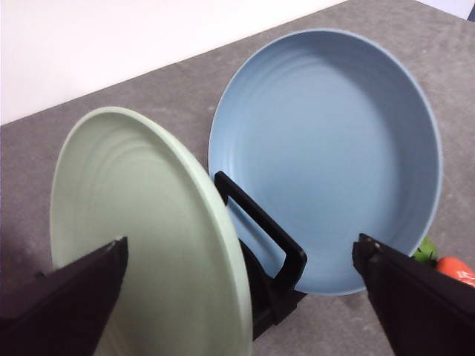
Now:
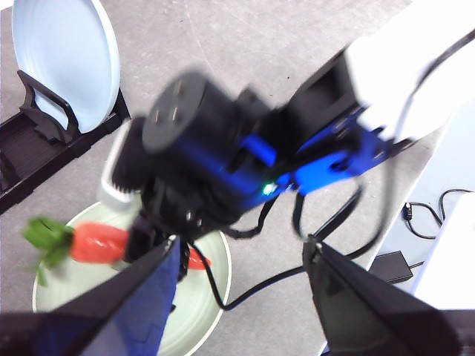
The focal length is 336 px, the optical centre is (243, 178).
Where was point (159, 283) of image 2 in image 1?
on the gripper
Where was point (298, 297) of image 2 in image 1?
out of view
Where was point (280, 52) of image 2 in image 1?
out of view
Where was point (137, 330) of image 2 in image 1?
on the gripper
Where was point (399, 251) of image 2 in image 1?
out of view
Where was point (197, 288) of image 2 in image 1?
out of view
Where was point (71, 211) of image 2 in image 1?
out of view
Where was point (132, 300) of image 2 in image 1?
on the gripper
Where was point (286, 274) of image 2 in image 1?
out of view
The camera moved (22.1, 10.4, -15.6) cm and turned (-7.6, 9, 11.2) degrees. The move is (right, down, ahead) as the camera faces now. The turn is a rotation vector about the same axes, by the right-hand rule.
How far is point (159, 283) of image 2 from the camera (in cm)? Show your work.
Same point in image 1: it moves with the camera, so can't triangulate
Depth ≈ 10.6 cm
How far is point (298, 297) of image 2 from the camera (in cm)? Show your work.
Same point in image 1: out of view, so can't triangulate
Depth ≈ 36.6 cm
